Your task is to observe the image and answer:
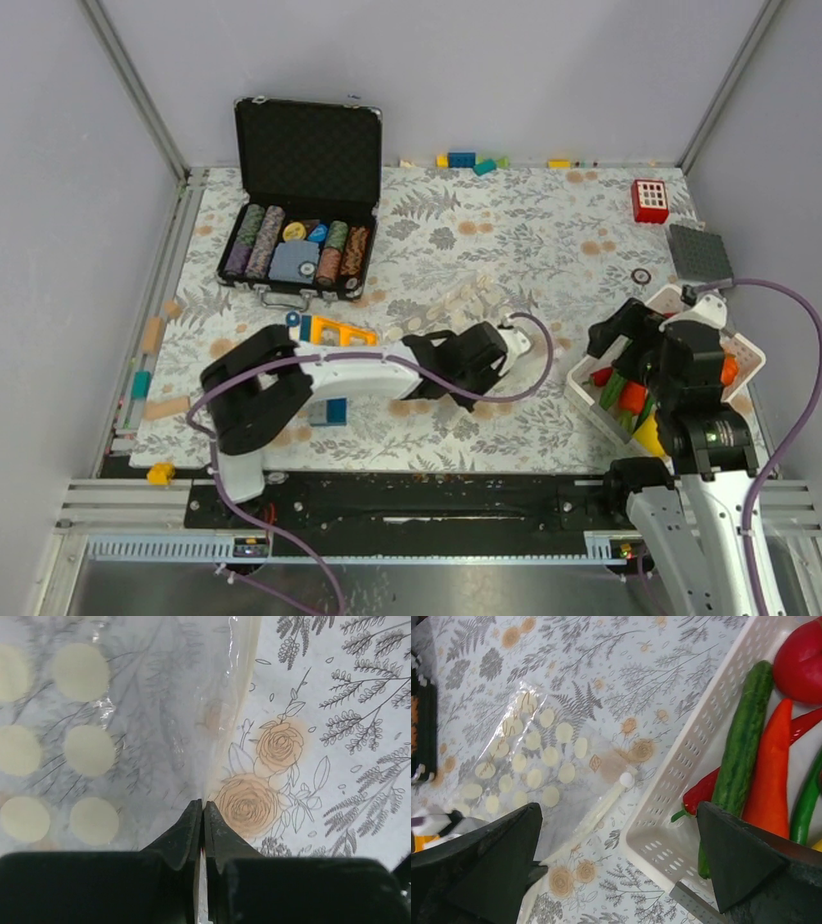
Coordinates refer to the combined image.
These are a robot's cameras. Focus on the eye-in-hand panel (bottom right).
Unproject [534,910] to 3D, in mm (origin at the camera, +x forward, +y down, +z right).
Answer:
(385, 196, -114)

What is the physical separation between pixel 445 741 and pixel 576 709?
29.0 centimetres

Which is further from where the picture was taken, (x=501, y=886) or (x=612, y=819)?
(x=612, y=819)

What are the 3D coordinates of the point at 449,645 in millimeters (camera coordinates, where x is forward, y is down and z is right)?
(559, -250, -335)

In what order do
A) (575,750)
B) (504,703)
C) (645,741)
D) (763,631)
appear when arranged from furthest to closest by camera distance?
1. (504,703)
2. (575,750)
3. (645,741)
4. (763,631)

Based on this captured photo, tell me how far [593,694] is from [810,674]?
25.7 cm

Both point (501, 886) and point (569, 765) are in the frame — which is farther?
point (569, 765)

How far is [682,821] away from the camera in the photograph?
0.313 meters

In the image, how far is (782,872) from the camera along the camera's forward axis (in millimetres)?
70

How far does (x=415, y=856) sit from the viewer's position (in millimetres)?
79

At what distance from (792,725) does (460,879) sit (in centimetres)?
27.7

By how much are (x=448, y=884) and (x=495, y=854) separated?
0.082 feet

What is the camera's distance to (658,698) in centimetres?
35.1

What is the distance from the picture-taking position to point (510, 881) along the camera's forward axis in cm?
10.8

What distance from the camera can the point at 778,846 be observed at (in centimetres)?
8.2

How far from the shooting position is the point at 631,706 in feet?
1.198

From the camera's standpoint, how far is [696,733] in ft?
0.857
